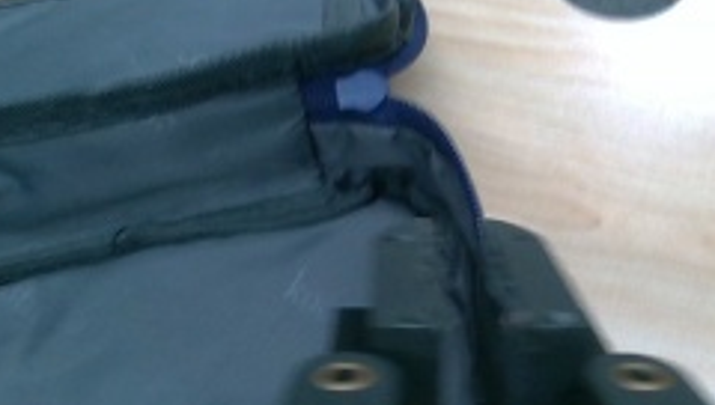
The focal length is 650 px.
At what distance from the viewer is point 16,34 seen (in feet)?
0.698

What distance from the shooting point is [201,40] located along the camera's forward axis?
195 millimetres

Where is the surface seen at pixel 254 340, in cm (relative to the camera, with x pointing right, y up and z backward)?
(-2.8, -3.8, -17.7)

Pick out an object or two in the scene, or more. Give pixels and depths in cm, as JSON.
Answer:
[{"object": "pouch", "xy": [70, 221], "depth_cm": 20.1}]

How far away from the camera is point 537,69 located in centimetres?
21.3

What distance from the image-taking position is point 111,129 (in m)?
0.193

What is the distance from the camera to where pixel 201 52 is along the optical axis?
0.631 ft

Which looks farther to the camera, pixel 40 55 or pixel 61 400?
pixel 40 55

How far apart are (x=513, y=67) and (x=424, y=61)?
30 mm

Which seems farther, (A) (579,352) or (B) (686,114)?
(B) (686,114)

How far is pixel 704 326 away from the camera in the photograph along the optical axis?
0.162 m

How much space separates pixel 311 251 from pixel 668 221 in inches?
4.05

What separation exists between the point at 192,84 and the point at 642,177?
13.4 centimetres

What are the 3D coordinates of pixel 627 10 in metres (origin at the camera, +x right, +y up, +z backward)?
(0.094, 0.067, -0.223)

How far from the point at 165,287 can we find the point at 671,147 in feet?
0.512

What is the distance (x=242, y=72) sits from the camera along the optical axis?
189 mm

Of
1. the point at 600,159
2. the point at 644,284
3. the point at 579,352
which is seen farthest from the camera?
the point at 600,159

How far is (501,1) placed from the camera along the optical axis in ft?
0.757
